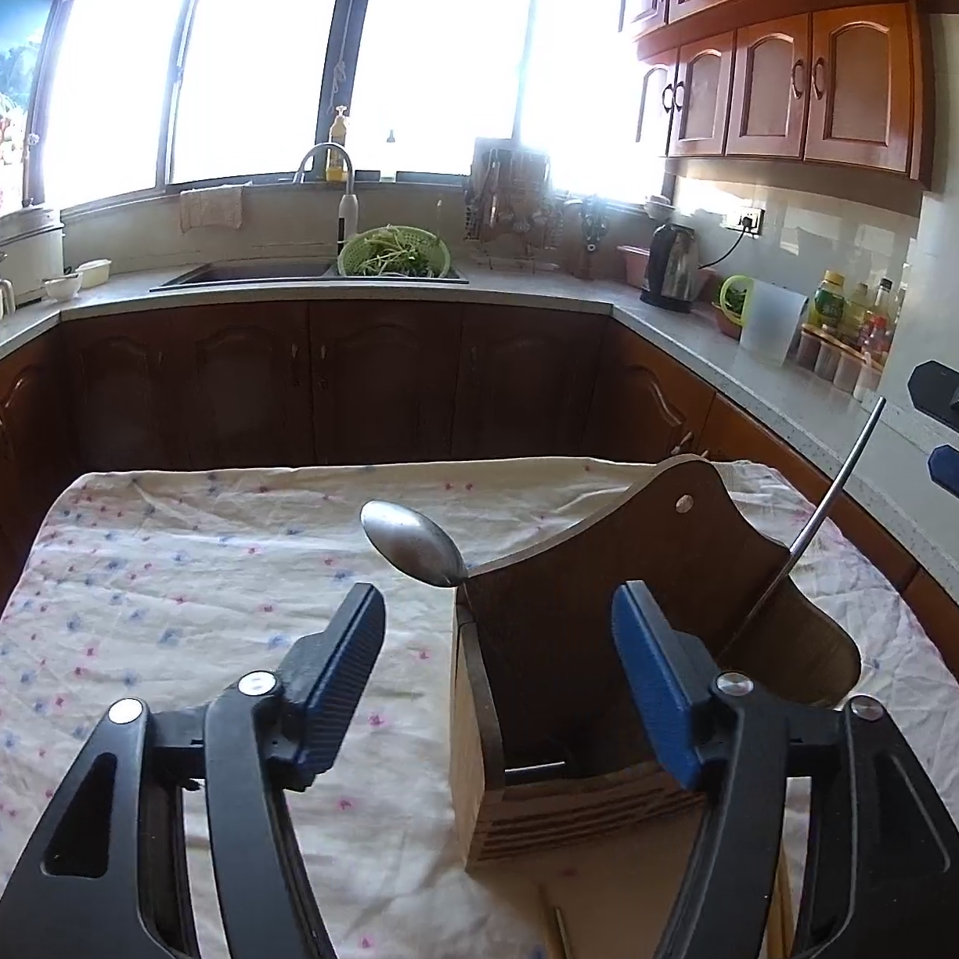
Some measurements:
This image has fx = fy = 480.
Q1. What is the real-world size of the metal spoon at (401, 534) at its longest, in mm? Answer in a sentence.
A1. The estimate for the length of the metal spoon at (401, 534) is 37 mm.

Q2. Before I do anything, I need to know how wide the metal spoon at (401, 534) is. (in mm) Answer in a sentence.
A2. Width-wise, the metal spoon at (401, 534) comes in at 18 mm.

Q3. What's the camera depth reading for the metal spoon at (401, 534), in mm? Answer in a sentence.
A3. The distance between the lens and the metal spoon at (401, 534) is 134 mm.

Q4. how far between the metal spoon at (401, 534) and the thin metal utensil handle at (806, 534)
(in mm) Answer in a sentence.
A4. The segment joining the metal spoon at (401, 534) and the thin metal utensil handle at (806, 534) has a length of 163 mm.

